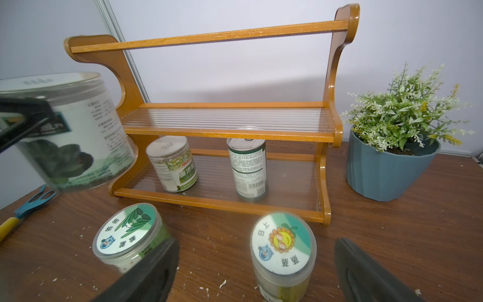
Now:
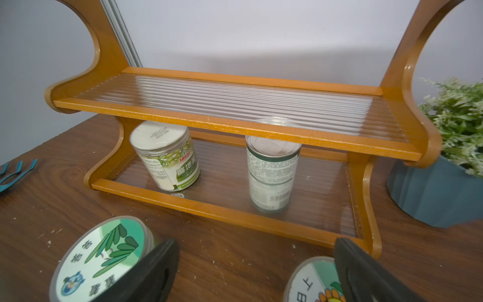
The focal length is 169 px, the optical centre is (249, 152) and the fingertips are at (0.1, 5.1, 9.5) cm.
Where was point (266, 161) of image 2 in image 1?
[240, 154]
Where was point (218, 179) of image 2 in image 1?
[212, 181]
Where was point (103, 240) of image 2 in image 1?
[126, 218]
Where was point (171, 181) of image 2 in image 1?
[175, 183]
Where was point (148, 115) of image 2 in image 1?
[160, 131]
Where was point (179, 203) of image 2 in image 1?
[181, 198]
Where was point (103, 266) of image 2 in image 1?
[127, 231]
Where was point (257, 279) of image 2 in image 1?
[241, 247]
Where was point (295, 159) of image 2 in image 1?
[261, 152]
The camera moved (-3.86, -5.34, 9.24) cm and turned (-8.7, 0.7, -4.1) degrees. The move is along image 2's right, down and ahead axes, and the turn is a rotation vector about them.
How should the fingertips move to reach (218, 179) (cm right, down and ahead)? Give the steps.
In image 1: (212, 181)
Lens distortion: small
Corrected for the turn = (212, 181) rotated by (8.7, -0.7, 4.1) degrees = (209, 152)
Parallax in y = 152 - 179 = -27 px
Pixels from centre = 152 - 152 = 0 px
Depth = (focal length * move down - pixels from centre * move ahead) / parallax = (169 * (-5.34) - 0 * 9.24) / (-27) = (-902.46 - 0) / (-27) = -902.46 / (-27) = 33.4 cm
Right of the camera ≈ -6.0 cm
Down from the camera ≈ 5.0 cm
Offset = (right, down, depth) - fingertips = (-6.0, 5.0, 33.4) - (0.1, 5.1, 9.5) = (-6.1, -0.1, 23.9) cm
Between the fingers? no
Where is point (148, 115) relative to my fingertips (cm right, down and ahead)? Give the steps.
In image 1: (160, 131)
Lens distortion: small
Corrected for the turn = (160, 131) rotated by (8.7, -0.7, 4.1) degrees = (157, 97)
Parallax in y = 97 - 115 = -18 px
Pixels from centre = 97 - 152 = -55 px
Depth = (focal length * move down - pixels from centre * move ahead) / parallax = (169 * (-5.34) - (-55) * 9.24) / (-18) = (-902.46 - (-508.2)) / (-18) = -394.26 / (-18) = 21.9 cm
Right of the camera ≈ -13.1 cm
Down from the camera ≈ -4.4 cm
Offset = (right, down, depth) - fingertips = (-13.1, -4.4, 21.9) - (0.1, 5.1, 9.5) = (-13.2, -9.5, 12.4) cm
Between the fingers? no
